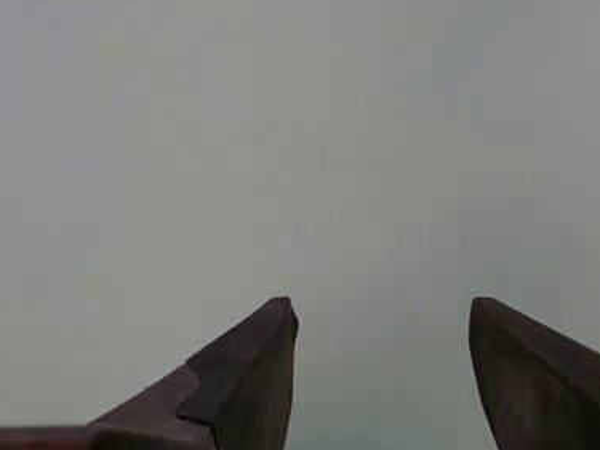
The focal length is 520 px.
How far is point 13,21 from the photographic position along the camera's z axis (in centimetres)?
26.6

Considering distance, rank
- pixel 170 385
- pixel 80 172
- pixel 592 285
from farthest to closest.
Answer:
pixel 80 172
pixel 592 285
pixel 170 385

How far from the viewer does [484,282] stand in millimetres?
219

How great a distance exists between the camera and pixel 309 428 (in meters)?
0.22

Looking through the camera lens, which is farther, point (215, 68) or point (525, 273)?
point (215, 68)

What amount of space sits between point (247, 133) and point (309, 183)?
3.8 centimetres

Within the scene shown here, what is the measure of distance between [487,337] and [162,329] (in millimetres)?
169

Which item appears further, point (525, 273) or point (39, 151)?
point (39, 151)

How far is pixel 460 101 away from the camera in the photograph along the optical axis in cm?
23.6

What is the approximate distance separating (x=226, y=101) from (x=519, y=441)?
0.666 feet

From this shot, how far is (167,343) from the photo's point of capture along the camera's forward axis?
9.05 inches

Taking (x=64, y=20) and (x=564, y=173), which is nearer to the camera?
(x=564, y=173)

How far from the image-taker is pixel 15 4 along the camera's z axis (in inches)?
10.53

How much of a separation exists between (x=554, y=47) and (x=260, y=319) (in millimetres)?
214

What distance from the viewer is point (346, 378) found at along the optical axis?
218mm

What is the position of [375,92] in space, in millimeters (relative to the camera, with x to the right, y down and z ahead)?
(35, -62, 241)

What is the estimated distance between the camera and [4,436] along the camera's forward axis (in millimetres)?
37

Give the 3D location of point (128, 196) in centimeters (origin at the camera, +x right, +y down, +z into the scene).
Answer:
(-7.8, -1.3, 24.4)

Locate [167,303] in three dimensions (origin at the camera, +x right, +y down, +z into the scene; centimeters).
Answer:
(-5.8, 3.5, 23.3)

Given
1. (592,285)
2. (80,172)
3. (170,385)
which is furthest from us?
(80,172)

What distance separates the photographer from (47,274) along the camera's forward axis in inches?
9.48

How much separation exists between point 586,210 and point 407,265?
8.3 centimetres

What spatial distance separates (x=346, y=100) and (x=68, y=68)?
13.6 centimetres
